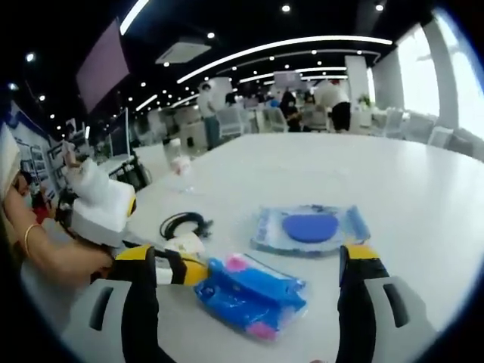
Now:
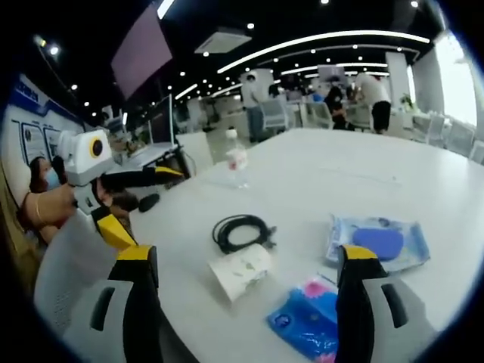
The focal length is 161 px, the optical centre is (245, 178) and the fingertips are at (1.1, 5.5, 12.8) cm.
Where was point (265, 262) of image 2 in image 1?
[196, 245]
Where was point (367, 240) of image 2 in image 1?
[296, 225]
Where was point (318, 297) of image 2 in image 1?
[240, 271]
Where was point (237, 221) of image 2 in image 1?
[180, 218]
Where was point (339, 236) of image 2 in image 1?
[266, 223]
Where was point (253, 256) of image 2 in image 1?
[185, 240]
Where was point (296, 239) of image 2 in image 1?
[229, 228]
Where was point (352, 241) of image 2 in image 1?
[282, 227]
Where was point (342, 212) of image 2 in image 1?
[274, 203]
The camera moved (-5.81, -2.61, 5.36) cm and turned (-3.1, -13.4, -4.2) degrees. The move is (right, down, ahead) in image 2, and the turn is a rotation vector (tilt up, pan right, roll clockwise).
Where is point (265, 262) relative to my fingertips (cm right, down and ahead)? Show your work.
In image 1: (196, 245)
Lens distortion: too large to triangulate
Estimated depth: about 20.0 cm
Right of the camera: about 2.7 cm
Down from the camera: about 11.6 cm
From the fingertips = (right, down, depth) - fingertips = (2.7, 11.6, 20.0) - (1.1, 5.5, 12.8) = (1.6, 6.1, 7.2) cm
Would the fingertips close on that exact spot? no
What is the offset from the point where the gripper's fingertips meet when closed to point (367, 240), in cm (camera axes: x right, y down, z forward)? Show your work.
In image 1: (296, 225)
Lens distortion: too large to triangulate
Estimated depth: about 20.3 cm
Right of the camera: about 21.1 cm
Down from the camera: about 10.8 cm
From the fingertips = (right, down, depth) - fingertips = (21.1, 10.8, 20.3) - (1.1, 5.5, 12.8) = (20.0, 5.3, 7.5) cm
Would the fingertips close on that exact spot? no
